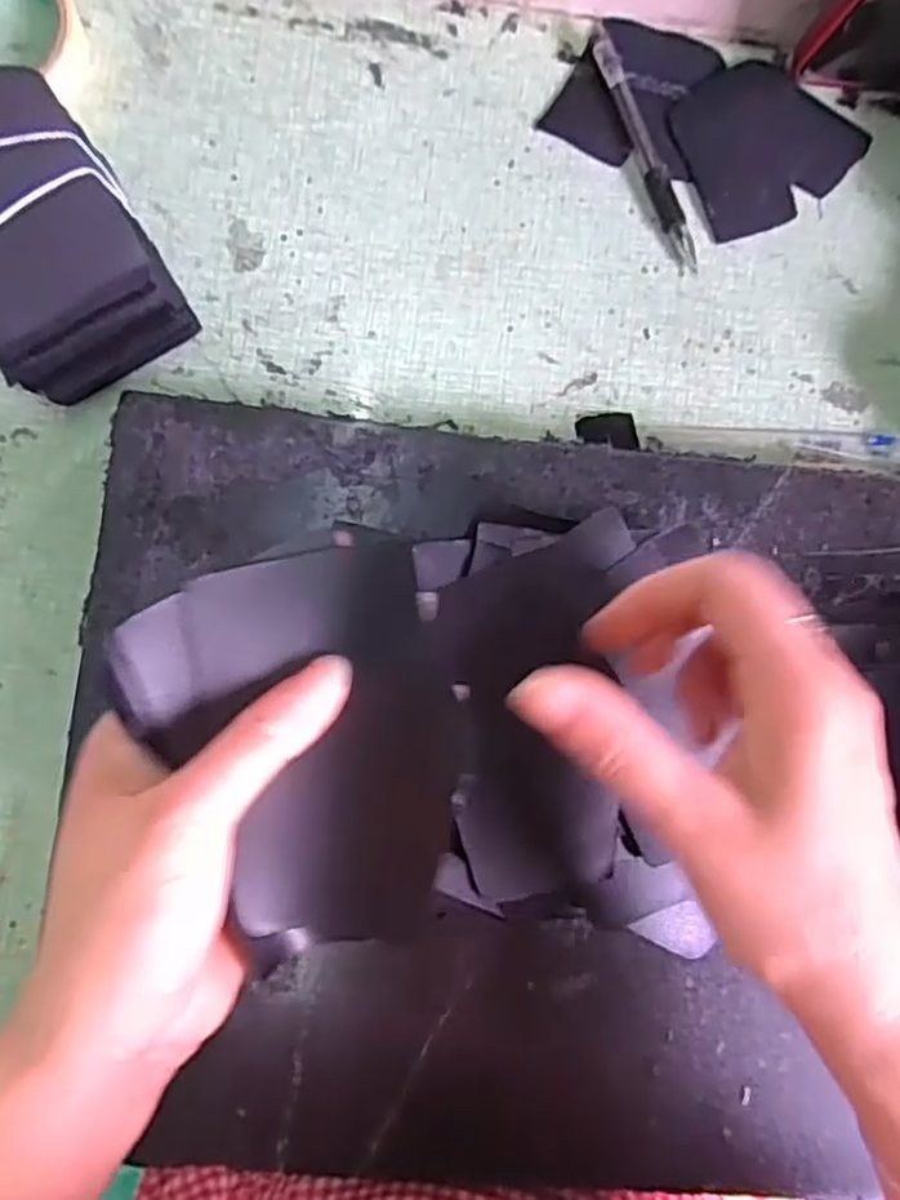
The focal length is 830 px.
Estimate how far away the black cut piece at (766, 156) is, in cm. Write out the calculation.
Edge pixels: (700, 202), (869, 134)
True size parallel to the image plane ≈ 9.0 cm
Size in the image = sqrt((869 - 700)^2 + (202 - 134)^2) = 182 px
Distance = focal length * true size / size in the image = 830 * 9.0 / 182 = 41.0 cm
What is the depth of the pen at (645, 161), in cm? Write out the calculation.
Edge pixels: (594, 23), (692, 272)
True size parallel to the image plane ≈ 12.9 cm
Size in the image = sqrt((692 - 594)^2 + (272 - 23)^2) = 268 px
Distance = focal length * true size / size in the image = 830 * 12.9 / 268 = 40.0 cm
